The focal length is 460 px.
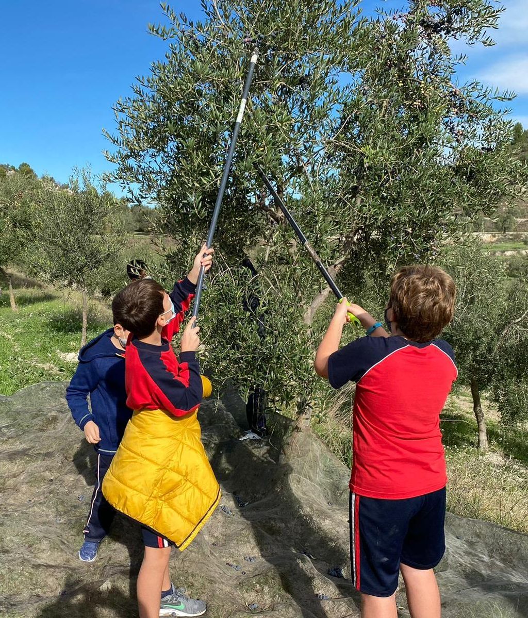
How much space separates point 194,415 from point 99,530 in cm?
163

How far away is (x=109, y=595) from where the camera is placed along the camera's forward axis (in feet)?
11.1

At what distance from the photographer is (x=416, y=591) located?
2.94 m

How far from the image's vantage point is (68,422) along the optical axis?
647 centimetres

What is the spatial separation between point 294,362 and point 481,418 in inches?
770

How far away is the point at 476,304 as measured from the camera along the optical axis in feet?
62.5

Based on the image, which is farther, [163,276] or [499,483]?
[499,483]

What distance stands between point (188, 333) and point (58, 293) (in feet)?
116

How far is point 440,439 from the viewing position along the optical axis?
9.52ft

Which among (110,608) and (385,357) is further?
(110,608)

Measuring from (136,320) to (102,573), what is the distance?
2226 millimetres

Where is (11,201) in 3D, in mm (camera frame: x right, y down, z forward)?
(-16828, -7151, 30719)

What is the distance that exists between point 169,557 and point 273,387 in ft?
5.78

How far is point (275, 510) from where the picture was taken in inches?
214

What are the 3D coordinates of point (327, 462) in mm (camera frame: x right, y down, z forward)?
(904, 2199, 6594)

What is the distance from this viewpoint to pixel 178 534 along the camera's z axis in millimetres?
3020

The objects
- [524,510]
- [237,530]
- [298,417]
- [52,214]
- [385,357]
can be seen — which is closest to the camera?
[385,357]

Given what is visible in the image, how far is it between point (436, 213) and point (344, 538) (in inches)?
145

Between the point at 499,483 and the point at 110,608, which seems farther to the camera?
the point at 499,483

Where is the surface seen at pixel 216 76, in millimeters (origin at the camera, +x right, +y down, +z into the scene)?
(-456, -2253, 4453)

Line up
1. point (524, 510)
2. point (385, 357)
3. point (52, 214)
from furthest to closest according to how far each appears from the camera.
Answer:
point (52, 214), point (524, 510), point (385, 357)

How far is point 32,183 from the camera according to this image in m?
36.8

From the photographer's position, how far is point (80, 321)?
2470 centimetres
